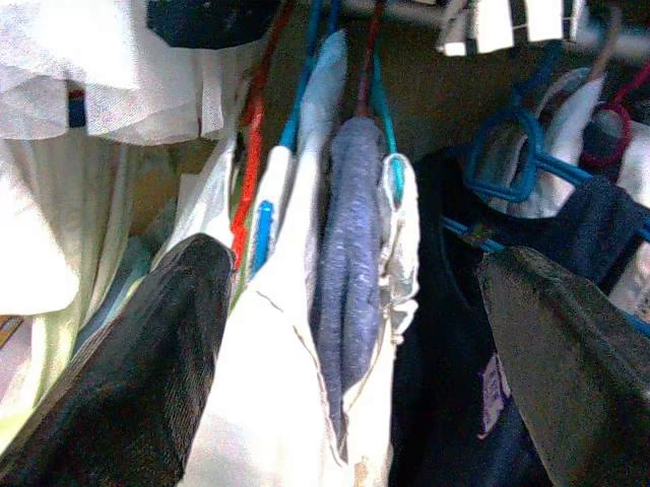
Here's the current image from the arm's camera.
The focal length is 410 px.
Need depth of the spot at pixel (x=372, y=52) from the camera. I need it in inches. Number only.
11.5

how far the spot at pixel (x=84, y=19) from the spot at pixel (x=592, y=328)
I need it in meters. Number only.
0.231

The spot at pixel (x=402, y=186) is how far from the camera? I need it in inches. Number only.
8.5

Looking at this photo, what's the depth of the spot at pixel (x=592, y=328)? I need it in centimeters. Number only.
6.4

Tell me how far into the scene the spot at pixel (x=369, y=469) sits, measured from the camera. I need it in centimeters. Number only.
27.5

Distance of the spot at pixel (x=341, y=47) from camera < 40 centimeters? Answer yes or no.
yes

